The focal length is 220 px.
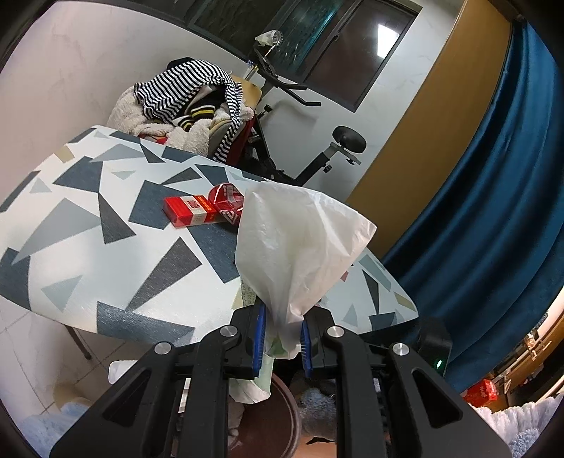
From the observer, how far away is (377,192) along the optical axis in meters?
0.817

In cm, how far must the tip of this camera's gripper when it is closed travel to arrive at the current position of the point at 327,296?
28.5

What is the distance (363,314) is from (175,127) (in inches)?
37.05

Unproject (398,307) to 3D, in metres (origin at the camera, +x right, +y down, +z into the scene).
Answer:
(0.310, 0.192, 0.486)

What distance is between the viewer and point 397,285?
58.6 cm

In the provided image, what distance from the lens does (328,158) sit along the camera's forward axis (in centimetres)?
114.1

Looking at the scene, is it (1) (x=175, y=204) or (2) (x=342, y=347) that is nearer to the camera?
(2) (x=342, y=347)

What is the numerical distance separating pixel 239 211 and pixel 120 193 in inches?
9.19

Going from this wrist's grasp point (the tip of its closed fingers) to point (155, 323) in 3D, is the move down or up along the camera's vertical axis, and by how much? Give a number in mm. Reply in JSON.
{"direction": "down", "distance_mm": 64}

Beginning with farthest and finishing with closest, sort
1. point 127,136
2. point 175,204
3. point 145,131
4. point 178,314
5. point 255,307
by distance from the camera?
point 145,131 > point 127,136 > point 175,204 > point 178,314 > point 255,307

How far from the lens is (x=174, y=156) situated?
53.8 cm

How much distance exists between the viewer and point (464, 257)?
0.504 metres

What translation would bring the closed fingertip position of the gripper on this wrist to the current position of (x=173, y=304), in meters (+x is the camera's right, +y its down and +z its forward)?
(-0.128, 0.049, 0.097)

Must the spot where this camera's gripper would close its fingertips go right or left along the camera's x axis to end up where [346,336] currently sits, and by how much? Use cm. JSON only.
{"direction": "right", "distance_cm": 2.6}

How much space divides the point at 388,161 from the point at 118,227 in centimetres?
88.7

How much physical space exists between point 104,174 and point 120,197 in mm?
92

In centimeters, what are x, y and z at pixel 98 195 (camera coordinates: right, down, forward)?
(-31.7, -6.8, 27.5)

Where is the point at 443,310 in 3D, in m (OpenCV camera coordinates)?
(0.500, 0.234, 0.495)

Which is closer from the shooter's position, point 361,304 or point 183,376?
point 183,376

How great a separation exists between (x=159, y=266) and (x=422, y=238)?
2.900 feet

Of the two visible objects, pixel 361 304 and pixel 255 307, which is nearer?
pixel 255 307

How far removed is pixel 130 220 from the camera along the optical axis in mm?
285

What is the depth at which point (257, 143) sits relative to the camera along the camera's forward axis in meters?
1.249

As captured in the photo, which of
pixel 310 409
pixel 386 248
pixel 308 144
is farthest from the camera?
pixel 308 144

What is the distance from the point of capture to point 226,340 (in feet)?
0.241

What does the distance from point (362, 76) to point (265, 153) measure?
3.016 ft

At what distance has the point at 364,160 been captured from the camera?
1296mm
